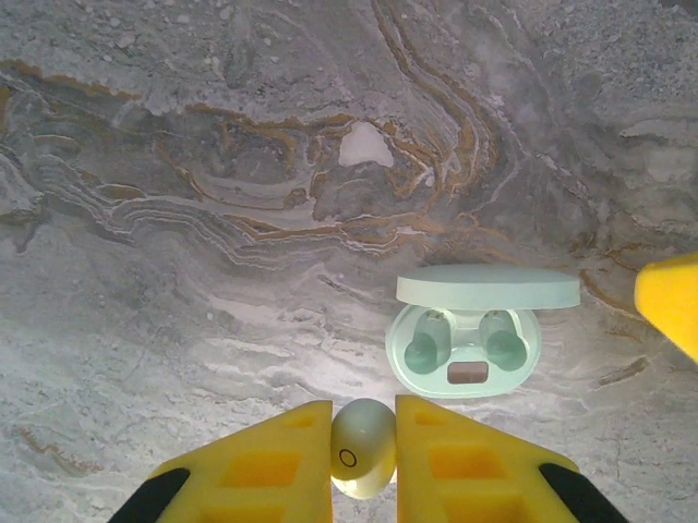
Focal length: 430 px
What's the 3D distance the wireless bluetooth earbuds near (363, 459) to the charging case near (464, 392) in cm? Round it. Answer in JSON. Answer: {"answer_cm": 9}
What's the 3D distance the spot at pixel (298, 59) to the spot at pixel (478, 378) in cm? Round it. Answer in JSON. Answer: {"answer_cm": 14}
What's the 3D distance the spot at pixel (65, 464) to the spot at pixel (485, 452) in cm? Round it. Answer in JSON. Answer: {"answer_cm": 17}
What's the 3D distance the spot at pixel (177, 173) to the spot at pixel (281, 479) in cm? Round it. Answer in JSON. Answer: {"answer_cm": 13}
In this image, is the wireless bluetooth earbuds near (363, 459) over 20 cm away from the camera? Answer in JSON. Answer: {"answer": false}
